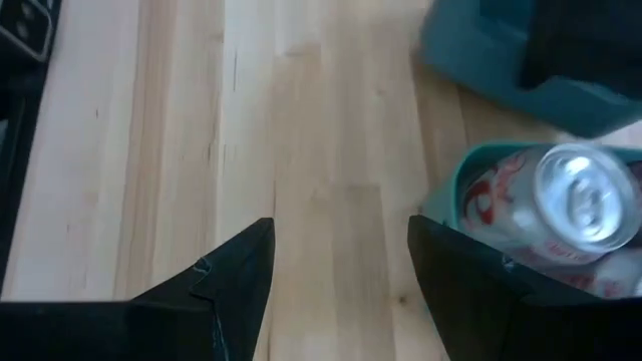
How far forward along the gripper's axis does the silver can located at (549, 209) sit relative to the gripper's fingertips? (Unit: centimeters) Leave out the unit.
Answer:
4.2
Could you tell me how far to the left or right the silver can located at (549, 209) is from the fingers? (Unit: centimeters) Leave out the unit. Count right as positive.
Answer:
9.7
